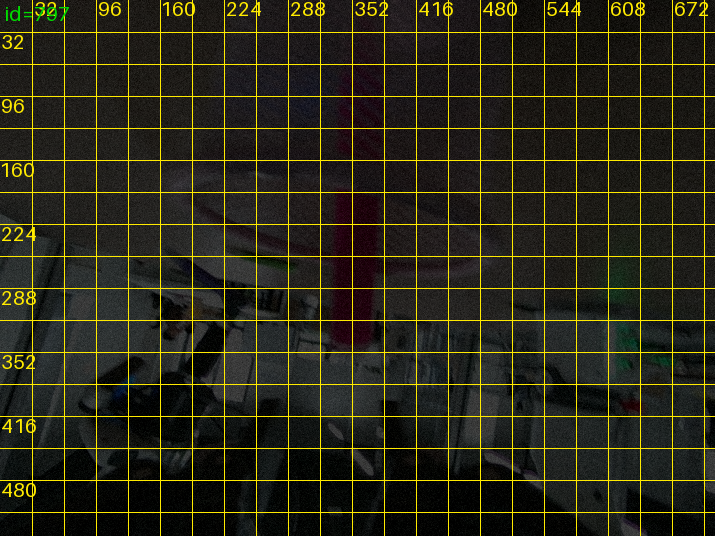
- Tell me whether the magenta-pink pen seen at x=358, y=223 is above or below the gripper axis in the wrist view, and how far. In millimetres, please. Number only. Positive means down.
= -77
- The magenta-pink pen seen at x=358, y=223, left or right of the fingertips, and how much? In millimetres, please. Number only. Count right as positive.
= 10
